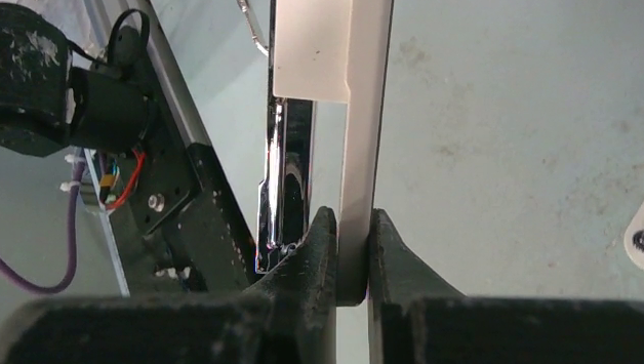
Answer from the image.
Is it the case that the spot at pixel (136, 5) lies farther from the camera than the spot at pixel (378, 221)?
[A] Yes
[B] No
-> [A]
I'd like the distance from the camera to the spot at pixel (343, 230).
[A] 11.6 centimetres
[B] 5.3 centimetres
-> [A]
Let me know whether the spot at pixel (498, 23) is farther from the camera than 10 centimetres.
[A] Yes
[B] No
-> [A]
